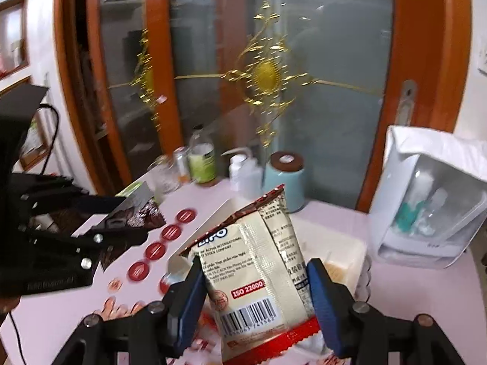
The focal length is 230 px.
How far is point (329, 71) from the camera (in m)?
0.447
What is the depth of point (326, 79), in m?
0.462
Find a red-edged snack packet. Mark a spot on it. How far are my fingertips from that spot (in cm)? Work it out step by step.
Where the fingertips would meet: pixel (259, 266), depth ≈ 12.9 cm
Red-edged snack packet: pixel (251, 258), depth ≈ 10.6 cm
Forward = object depth - fingertip depth = 10.6 - 12.9 = -2.3 cm
Right of the fingertips ≈ -0.4 cm
Down from the fingertips ≈ -1.0 cm
Total distance = √(forward² + right² + down²) = √((-2.3)² + (-0.4)² + (-1.0)²) = 2.5 cm
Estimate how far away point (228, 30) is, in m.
0.458
